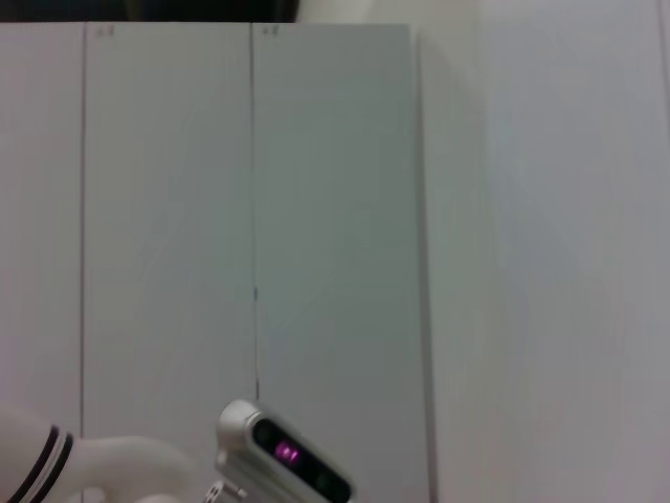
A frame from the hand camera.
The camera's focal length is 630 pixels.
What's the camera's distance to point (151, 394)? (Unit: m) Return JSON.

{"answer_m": 1.37}

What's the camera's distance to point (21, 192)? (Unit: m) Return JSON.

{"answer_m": 1.40}

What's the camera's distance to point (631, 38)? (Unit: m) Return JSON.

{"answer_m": 0.58}

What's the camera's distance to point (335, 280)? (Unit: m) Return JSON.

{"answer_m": 1.38}

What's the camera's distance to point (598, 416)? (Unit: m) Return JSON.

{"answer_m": 0.66}

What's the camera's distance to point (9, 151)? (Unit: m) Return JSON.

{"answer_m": 1.41}

